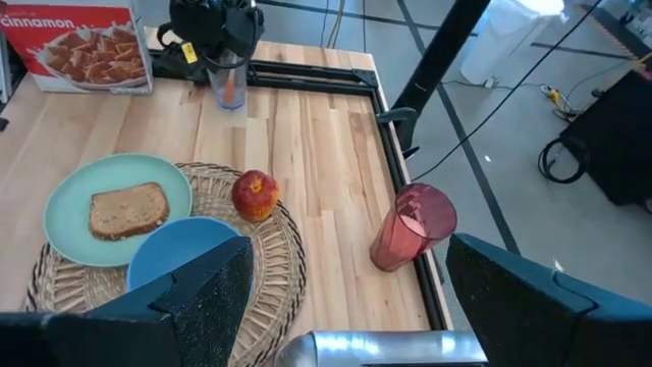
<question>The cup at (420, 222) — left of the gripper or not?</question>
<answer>No</answer>
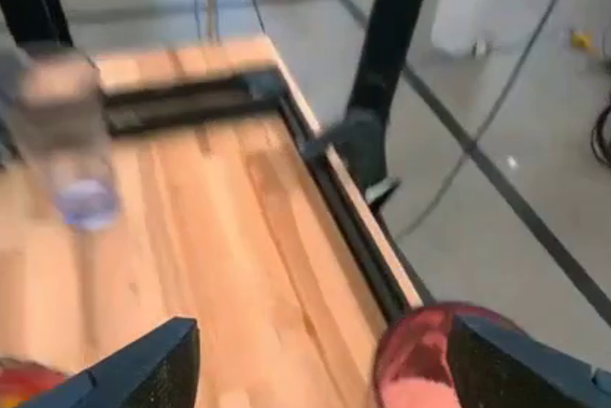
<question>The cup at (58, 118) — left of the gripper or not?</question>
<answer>Yes</answer>
